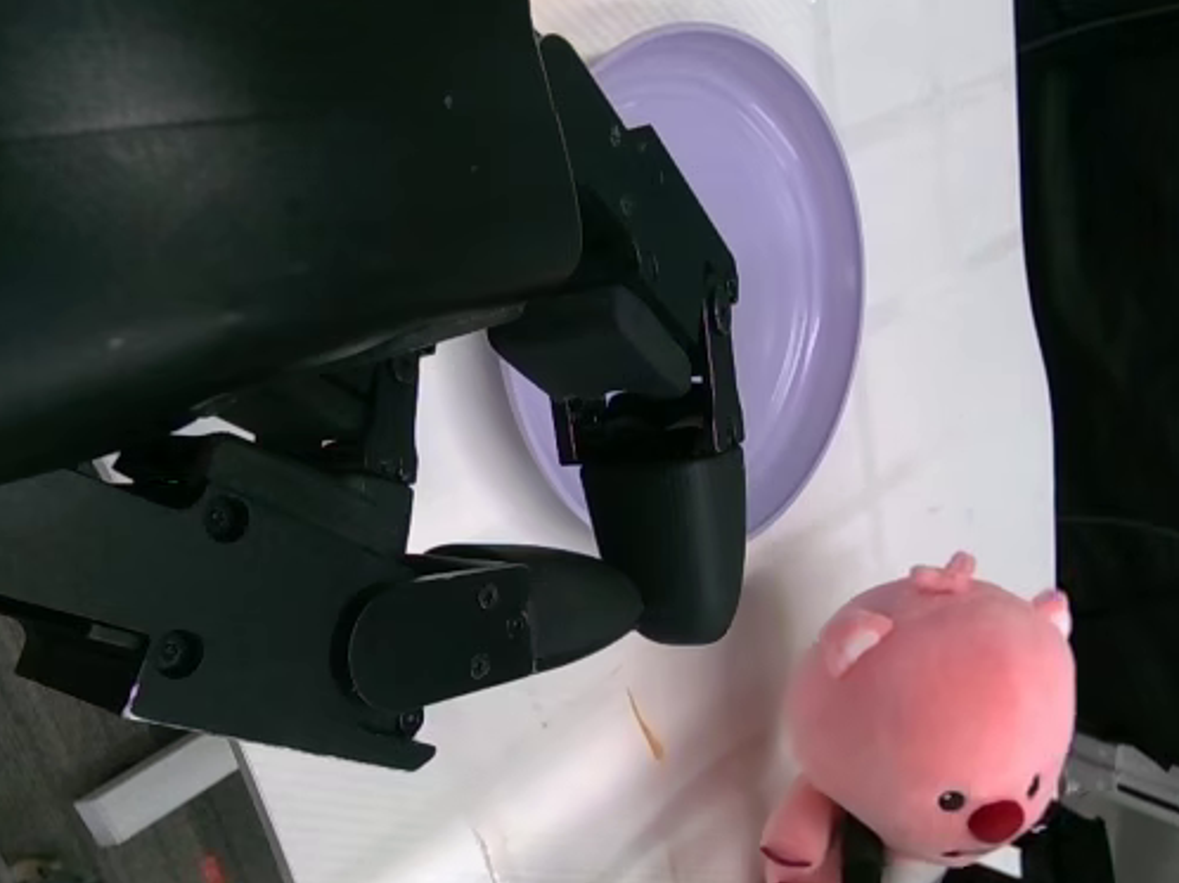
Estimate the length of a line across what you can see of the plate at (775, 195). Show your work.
True size ≈ 18.5 cm
Edge pixels: (689, 27), (830, 442)
Size in the image = √((830 − 689)² + (442 − 27)²) = 438 px
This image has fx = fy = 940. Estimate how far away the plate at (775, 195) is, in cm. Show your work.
Distance = focal length × true size ÷ size in the image = 940 × 18.5 ÷ 438 = 39.7 cm
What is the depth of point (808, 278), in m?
0.431
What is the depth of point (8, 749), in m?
0.880
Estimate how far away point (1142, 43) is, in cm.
72.3
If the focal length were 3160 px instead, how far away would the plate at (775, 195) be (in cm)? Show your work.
Distance = focal length × true size ÷ size in the image = 3160 × 18.5 ÷ 438 = 133.5 cm
